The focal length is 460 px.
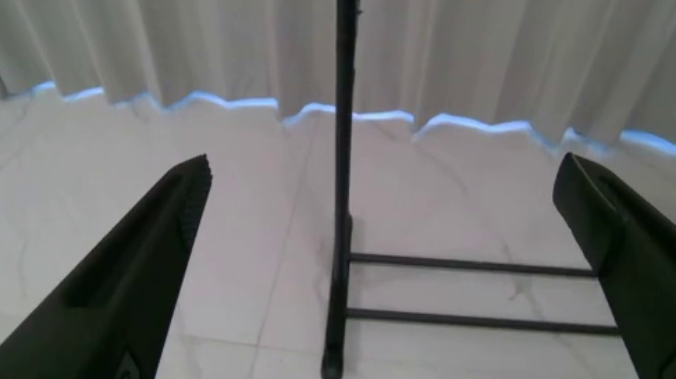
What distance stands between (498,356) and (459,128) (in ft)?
2.52

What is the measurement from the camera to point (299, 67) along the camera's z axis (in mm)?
1356

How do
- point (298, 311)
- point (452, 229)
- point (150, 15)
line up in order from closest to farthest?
point (298, 311), point (452, 229), point (150, 15)

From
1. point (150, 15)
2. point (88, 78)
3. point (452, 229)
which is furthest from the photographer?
point (88, 78)

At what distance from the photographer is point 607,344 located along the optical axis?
0.89 meters

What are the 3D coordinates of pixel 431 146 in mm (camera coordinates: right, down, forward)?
(288, -131, 1359)

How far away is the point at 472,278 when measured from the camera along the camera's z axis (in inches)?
39.45

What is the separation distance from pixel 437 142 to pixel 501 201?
0.29m

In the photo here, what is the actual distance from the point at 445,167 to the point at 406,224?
0.27 m

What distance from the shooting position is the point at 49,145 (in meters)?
1.29

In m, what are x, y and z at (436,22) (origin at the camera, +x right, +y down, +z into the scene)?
(0.265, -0.447, 1.188)

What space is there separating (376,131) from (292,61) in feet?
1.08

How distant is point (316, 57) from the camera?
1369 mm

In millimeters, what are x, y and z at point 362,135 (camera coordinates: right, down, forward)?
(78, -166, 1376)

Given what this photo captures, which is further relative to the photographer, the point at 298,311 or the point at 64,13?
the point at 64,13

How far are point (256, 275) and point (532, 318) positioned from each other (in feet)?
1.94

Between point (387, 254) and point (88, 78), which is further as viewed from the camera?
point (88, 78)

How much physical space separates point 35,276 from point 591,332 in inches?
45.97

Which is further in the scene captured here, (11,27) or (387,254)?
(11,27)

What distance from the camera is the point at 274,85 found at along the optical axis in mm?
1358

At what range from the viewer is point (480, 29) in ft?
4.04

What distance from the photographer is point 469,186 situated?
1232 mm

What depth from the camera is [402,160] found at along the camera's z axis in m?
1.30
